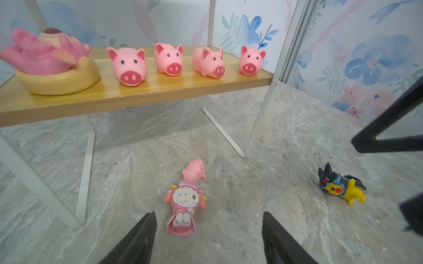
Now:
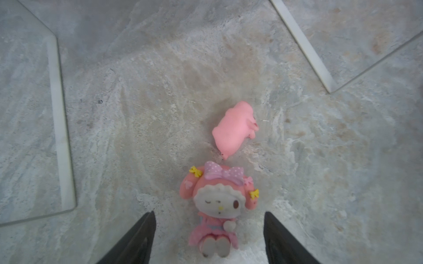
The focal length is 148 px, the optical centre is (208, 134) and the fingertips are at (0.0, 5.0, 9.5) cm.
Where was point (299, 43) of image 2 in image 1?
[226, 138]
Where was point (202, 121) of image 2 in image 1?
[177, 171]
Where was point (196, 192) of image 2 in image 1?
[174, 193]
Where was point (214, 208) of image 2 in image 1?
[183, 198]
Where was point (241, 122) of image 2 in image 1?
[196, 165]
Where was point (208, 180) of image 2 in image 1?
[180, 186]
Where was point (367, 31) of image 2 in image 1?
[256, 134]
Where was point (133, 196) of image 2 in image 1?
[128, 215]
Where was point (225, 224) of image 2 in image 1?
[188, 209]
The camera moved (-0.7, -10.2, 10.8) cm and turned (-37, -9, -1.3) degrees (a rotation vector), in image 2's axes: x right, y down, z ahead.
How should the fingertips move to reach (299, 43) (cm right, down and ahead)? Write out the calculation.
Match in image 1: (226, 138)
Lens distortion: small
Corrected for the turn = (226, 138) rotated by (37, 9, 1.3) degrees = (260, 27)
Disparity in x = 260 - 299 = -39 px
Pixels from centre = 260 - 208 = 52 px
Depth = (focal length * move right - pixels from centre * move ahead) / disparity = (148 * (-0.7) - 52 * 10.8) / (-39) = (-103.6 - 561.6) / (-39) = -665.2 / (-39) = 17.1 cm
Right of the camera: about 10.5 cm
Down from the camera: about -9.9 cm
From the fingertips = (right, down, depth) - fingertips = (10.5, -9.9, 17.1) - (0.0, 5.0, 9.5) = (10.5, -14.9, 7.6) cm
Would closing now pinch that exact spot? no
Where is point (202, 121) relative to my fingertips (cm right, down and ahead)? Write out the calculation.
Match in image 1: (177, 171)
Lens distortion: small, but non-square pixels can throw off triangulation
Depth by eye: about 15.4 cm
Right of the camera = (x - centre x) * depth / focal length = (202 - 208) * 15.4 / 148 = -0.6 cm
Down from the camera = (y - centre y) * depth / focal length = (121 - 134) * 15.4 / 148 = -1.4 cm
From the fingertips = (right, down, depth) - fingertips = (-0.6, -1.4, 15.4) - (0.0, 5.0, 9.5) = (-0.6, -6.4, 5.9) cm
Would closing now pinch that exact spot? no
